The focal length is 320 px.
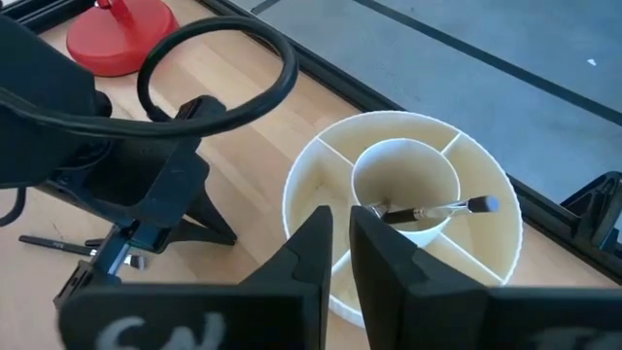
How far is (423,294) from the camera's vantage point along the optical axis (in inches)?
2.19

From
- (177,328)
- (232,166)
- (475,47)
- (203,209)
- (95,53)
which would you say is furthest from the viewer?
(475,47)

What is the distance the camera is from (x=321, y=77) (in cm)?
38.1

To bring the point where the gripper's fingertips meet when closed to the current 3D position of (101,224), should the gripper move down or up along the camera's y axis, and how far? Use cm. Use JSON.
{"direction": "down", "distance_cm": 3.0}

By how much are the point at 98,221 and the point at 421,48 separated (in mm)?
1730

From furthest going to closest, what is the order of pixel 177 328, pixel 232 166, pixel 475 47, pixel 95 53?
1. pixel 475 47
2. pixel 95 53
3. pixel 232 166
4. pixel 177 328

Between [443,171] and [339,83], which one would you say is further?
[339,83]

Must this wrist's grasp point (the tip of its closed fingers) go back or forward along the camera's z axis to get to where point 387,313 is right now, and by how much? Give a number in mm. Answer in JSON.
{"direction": "back", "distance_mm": 40}

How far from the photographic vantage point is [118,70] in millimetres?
412

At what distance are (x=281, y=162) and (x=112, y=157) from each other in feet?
0.56

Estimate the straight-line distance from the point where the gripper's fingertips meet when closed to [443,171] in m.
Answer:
0.11

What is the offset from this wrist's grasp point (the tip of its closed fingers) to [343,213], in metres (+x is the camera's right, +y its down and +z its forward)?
(0.019, 0.016, 0.174)

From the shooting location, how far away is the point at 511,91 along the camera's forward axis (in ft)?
4.85

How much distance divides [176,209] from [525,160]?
58.05 inches

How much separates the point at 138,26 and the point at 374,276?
1.619 feet

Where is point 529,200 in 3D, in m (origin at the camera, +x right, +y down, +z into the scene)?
(0.193, 0.023, 0.276)

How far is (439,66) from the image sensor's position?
159.4 cm

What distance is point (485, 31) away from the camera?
1.69 meters

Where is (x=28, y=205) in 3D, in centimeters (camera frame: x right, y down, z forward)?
(-29.6, 3.2, 32.8)

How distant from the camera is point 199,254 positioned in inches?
11.41

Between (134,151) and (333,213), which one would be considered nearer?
(134,151)

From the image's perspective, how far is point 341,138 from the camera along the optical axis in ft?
0.80

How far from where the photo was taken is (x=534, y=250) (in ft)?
0.89

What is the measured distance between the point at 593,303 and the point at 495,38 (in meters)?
2.02

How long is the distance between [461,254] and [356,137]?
0.369 feet

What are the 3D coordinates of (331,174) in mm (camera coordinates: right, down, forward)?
(17, 0, 260)
